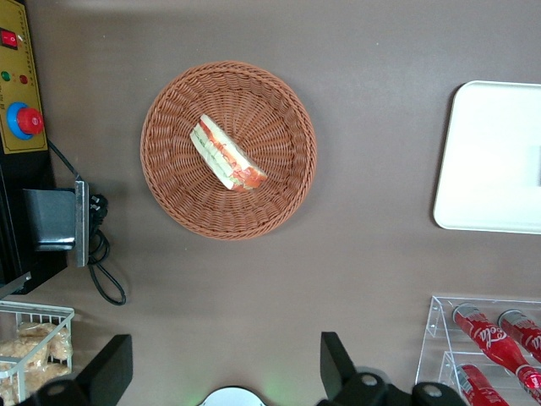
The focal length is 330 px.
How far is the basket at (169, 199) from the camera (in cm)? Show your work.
Actual size ≈ 29.1 cm
Edge pixels: (228, 62), (228, 239)
Size in pixels = 239 − 62 = 177 px
Distance from the camera = focal length × actual size ÷ size in pixels = 330 × 29.1 ÷ 177 = 54.3 cm
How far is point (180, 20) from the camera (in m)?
0.543
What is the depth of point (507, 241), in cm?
62.8
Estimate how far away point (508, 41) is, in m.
0.545
